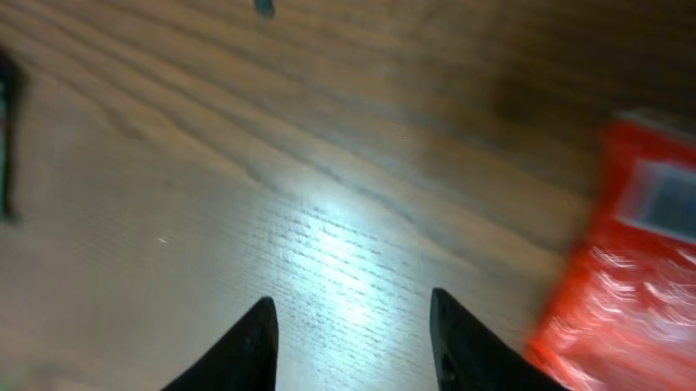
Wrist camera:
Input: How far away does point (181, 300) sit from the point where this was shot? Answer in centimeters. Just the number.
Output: 21.7
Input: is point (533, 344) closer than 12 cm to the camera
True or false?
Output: False.
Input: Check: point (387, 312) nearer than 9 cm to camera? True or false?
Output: False.
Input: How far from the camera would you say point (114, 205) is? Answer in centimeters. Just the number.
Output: 21.4
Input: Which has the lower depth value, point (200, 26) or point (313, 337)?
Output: point (200, 26)
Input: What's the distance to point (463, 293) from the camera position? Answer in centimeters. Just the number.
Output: 16.2
